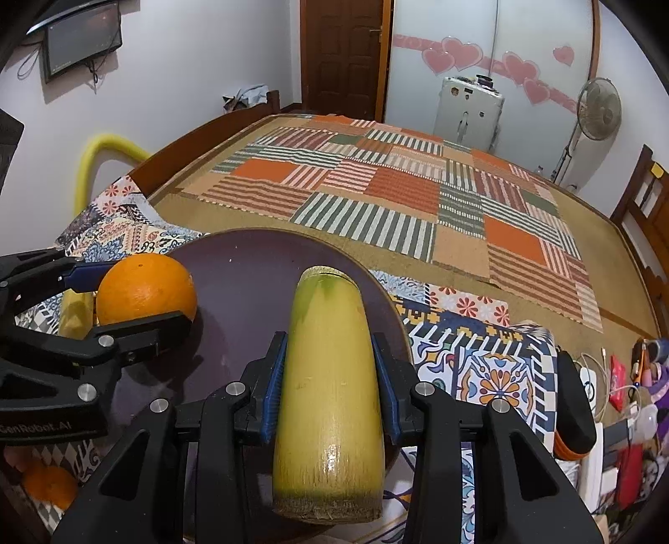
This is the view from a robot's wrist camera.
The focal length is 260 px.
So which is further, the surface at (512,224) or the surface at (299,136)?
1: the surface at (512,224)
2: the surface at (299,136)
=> 2
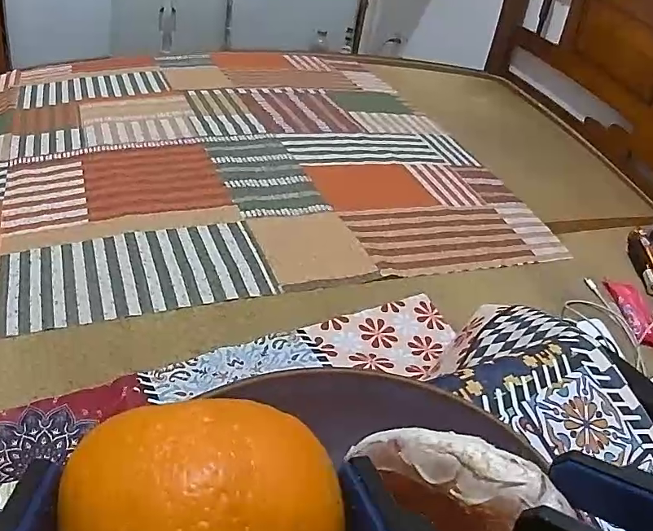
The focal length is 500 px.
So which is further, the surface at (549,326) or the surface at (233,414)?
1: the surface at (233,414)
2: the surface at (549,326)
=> 2
